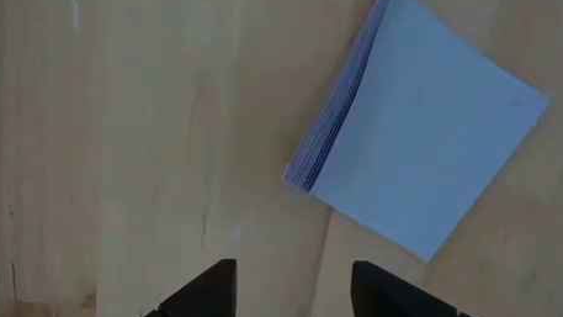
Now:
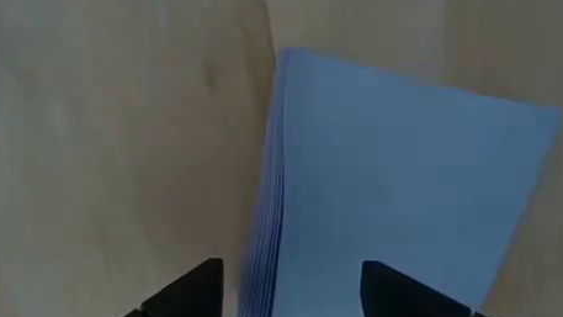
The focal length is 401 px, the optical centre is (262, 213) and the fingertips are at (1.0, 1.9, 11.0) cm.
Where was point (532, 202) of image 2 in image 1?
[506, 172]
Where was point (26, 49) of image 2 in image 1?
out of view
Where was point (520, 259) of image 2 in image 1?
[484, 213]
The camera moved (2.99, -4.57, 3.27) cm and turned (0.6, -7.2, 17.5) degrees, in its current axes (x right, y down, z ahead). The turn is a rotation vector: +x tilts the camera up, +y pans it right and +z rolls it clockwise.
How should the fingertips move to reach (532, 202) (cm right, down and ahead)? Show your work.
Same point in image 1: (506, 172)
Lens distortion: small
Without the rotation = (506, 172) rotated by (-0.6, 7.2, -17.5) degrees = (554, 87)
Shift in y = 87 - 202 = -115 px
Pixels from centre = 87 - 213 = -126 px
Depth = (focal length * move down - pixels from centre * move ahead) / shift = (401 * (-4.57) - (-126) * 3.27) / (-115) = (-1832.57 - (-412.02)) / (-115) = -1420.55 / (-115) = 12.4 cm
Right of the camera = (x - centre x) * depth / focal length = (532 - 262) * 12.4 / 401 = 8.3 cm
Down from the camera = (y - centre y) * depth / focal length = (202 - 213) * 12.4 / 401 = -0.3 cm
From the fingertips = (right, down, depth) - fingertips = (8.3, -0.3, 12.4) - (1.0, 1.9, 11.0) = (7.3, -2.2, 1.4) cm
Between the fingers? no
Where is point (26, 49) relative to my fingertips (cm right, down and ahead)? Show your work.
Same point in image 1: out of view, so can't triangulate
Depth ≈ 10.3 cm
Right of the camera ≈ -6.2 cm
Down from the camera ≈ -4.3 cm
From the fingertips = (right, down, depth) - fingertips = (-6.2, -4.3, 10.3) - (1.0, 1.9, 11.0) = (-7.2, -6.2, -0.7) cm
Between the fingers? no
